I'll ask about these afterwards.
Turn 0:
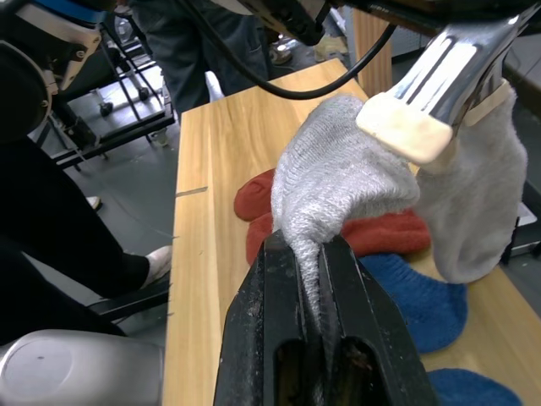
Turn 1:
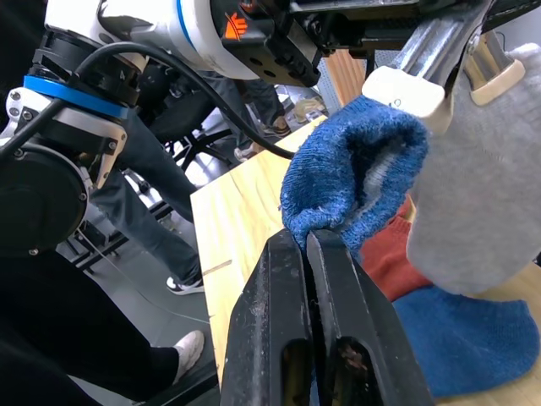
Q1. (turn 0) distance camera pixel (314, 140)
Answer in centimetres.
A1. In camera coordinates, pixel (314, 140) has a depth of 10.6 centimetres.

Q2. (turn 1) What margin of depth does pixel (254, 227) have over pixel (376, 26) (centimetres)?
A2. Pixel (254, 227) is more remote from the camera than pixel (376, 26) by 31.8 centimetres.

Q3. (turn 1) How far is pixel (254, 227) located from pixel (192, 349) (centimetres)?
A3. A straight line from pixel (254, 227) to pixel (192, 349) would be 76.6 centimetres long.

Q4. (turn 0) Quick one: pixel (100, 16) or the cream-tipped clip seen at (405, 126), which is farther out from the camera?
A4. Of the cream-tipped clip seen at (405, 126) and pixel (100, 16), the camera is farther from pixel (100, 16).

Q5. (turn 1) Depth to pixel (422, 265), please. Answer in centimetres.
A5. Pixel (422, 265) sits 22.5 centimetres from the camera.

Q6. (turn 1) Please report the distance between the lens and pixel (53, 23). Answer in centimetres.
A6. Pixel (53, 23) lies at roughly 18.9 centimetres from the camera.

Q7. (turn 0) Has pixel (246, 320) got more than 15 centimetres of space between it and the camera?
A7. No

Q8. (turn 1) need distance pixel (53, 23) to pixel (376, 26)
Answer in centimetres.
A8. Straight-line distance, pixel (53, 23) to pixel (376, 26): 18.6 centimetres.

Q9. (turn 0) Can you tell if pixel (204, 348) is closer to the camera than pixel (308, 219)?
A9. No

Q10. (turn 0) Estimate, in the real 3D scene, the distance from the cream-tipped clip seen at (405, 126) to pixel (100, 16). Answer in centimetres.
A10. Pixel (100, 16) lies at a distance from the cream-tipped clip seen at (405, 126) of about 20.9 centimetres.

